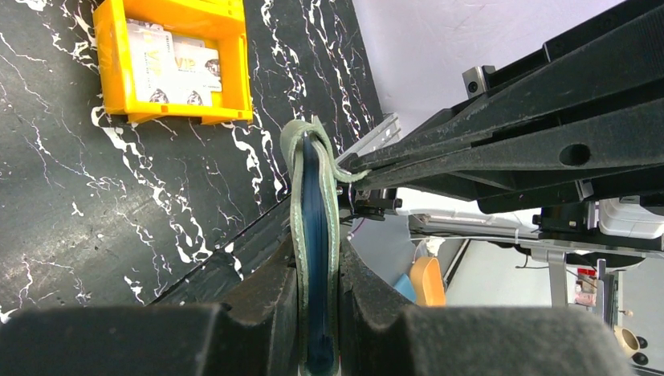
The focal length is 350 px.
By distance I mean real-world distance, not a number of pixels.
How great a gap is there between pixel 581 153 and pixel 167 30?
16.62 inches

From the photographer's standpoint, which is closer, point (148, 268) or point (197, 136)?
point (148, 268)

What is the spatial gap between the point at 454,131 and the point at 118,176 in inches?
14.25

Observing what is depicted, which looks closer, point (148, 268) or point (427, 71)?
point (148, 268)

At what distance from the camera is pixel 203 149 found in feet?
1.463

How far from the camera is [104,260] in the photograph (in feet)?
1.170

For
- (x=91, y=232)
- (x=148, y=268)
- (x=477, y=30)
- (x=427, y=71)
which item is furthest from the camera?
(x=427, y=71)

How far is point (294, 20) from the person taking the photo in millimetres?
569

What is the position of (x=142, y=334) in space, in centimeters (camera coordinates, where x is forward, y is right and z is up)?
(3.1, -1.7, -1.3)

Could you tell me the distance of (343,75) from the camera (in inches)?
26.47

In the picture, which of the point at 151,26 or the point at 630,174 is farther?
the point at 151,26

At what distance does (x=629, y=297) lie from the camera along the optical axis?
263.8 centimetres

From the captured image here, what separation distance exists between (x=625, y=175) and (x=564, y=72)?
2.39 inches

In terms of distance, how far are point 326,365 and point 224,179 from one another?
0.398 metres

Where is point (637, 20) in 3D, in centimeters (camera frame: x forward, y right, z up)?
(11.6, 10.0, 5.5)

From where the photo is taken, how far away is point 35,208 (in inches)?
12.30

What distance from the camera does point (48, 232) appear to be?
12.57 inches

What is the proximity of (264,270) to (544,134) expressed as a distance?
0.111 metres

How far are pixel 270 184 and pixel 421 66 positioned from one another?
408 millimetres

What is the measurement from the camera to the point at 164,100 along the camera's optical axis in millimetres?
378

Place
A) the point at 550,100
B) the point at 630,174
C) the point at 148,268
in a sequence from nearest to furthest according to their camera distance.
the point at 550,100, the point at 630,174, the point at 148,268

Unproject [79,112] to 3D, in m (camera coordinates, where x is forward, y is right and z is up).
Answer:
(0.338, -0.252, 0.075)

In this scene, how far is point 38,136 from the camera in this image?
0.314m
